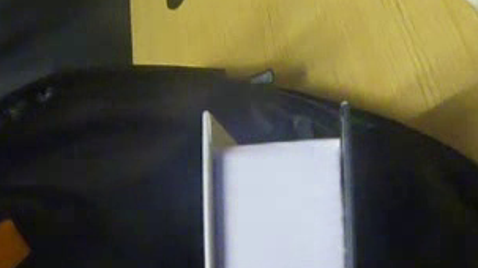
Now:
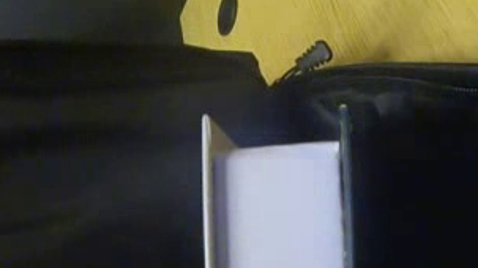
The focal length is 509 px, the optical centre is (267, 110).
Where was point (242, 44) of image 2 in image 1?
[183, 20]
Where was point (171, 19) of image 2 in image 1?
out of view
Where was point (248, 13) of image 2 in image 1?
out of view
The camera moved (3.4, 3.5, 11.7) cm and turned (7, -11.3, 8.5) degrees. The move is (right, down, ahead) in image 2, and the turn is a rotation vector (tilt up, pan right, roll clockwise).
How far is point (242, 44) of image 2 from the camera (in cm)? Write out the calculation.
Same point in image 1: (183, 20)
Lens distortion: too large to triangulate
Depth ~ 53.1 cm
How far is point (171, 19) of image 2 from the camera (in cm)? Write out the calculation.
Same point in image 1: out of view, so can't triangulate
Depth ~ 74.4 cm
